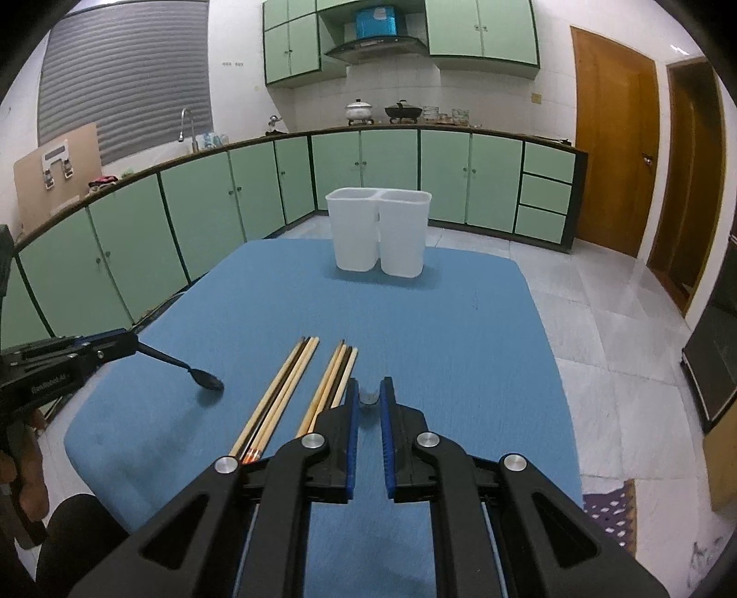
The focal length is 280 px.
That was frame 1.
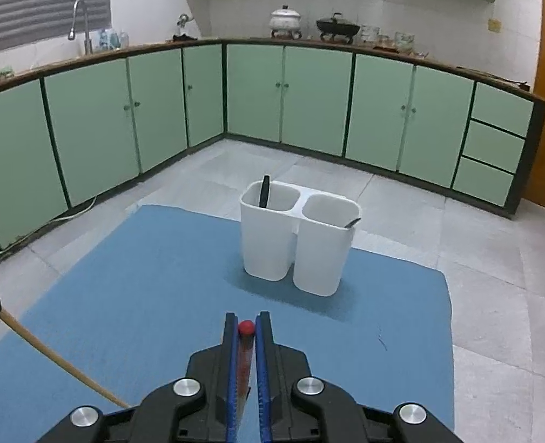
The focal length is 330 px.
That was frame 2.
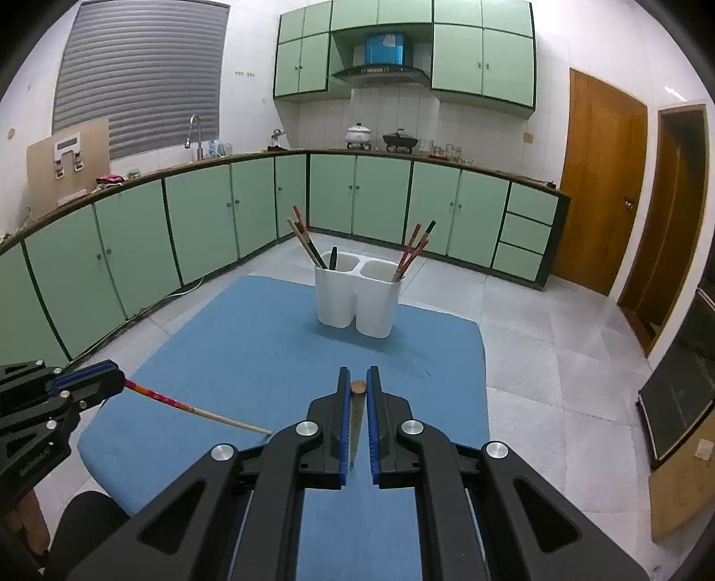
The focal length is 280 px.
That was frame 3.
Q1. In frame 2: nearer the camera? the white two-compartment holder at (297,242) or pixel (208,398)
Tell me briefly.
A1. Pixel (208,398) is nearer the lens.

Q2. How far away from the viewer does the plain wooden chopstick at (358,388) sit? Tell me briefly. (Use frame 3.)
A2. Close to 0.12 m.

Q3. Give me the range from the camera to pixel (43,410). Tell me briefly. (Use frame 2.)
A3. Close to 0.26 m.

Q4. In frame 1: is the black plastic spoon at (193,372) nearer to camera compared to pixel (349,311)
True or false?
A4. true

